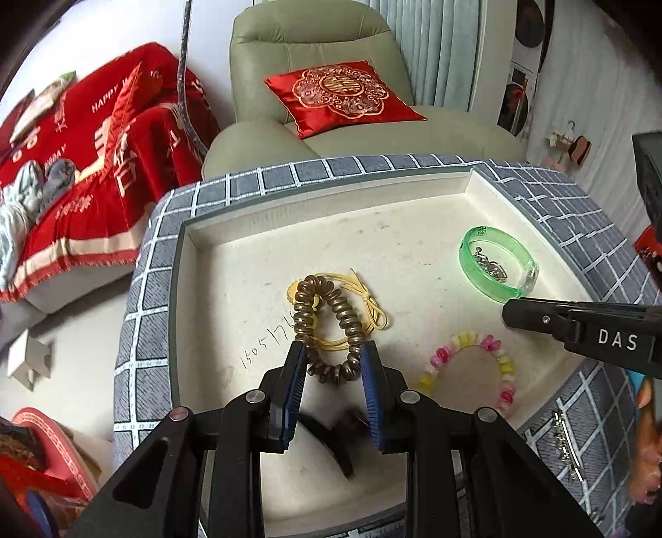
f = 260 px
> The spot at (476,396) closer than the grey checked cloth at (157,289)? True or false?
True
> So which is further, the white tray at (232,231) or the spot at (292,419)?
The white tray at (232,231) is further.
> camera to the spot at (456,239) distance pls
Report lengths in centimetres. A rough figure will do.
Somewhere near 20 cm.
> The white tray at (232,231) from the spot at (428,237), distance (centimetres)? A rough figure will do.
It's about 16 cm.
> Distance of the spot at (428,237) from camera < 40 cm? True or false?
True
